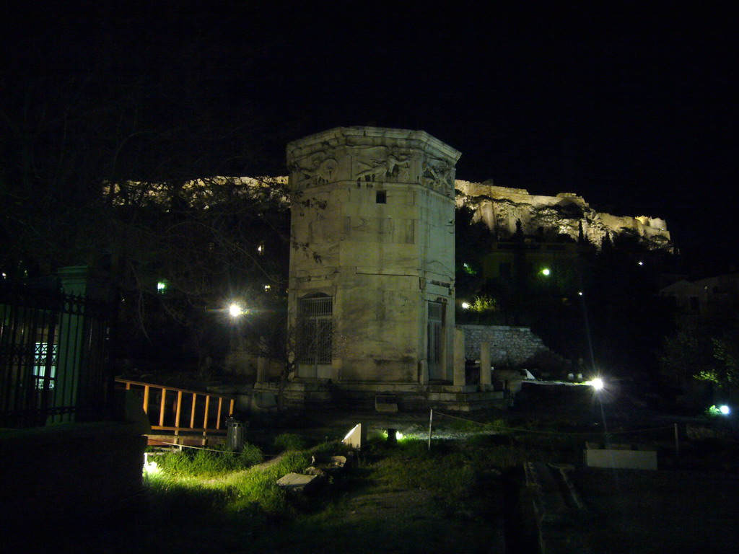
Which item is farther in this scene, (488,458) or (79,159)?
(488,458)

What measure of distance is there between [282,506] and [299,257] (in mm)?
15286

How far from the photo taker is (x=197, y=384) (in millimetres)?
20500

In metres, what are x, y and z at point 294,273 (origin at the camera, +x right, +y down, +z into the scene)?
(-2.82, -0.12, 21.42)

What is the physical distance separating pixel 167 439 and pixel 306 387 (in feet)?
26.7

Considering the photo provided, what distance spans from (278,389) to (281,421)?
4376 mm

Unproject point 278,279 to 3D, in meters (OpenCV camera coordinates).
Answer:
(-1.55, 0.04, 9.66)

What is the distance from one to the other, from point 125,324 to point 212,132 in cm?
1252

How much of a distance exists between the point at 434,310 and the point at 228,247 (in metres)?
13.4

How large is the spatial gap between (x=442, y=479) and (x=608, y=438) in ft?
18.0

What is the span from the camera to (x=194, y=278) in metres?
9.54

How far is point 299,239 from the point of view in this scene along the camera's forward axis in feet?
70.6

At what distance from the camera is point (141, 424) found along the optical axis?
6750 mm

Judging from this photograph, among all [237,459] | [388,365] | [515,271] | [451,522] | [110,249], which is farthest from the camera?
[515,271]

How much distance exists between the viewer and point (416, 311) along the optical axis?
2033 centimetres

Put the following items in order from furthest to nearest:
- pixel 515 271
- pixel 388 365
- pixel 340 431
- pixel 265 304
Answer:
pixel 515 271 → pixel 265 304 → pixel 388 365 → pixel 340 431

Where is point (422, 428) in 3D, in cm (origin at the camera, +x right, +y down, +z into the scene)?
(138, 395, 1478)

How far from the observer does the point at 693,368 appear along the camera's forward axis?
24250 millimetres

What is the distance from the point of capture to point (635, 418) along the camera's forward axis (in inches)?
756

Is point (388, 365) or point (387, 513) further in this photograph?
point (388, 365)

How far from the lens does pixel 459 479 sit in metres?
8.49

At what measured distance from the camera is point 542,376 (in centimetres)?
3316

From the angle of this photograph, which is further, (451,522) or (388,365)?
(388,365)
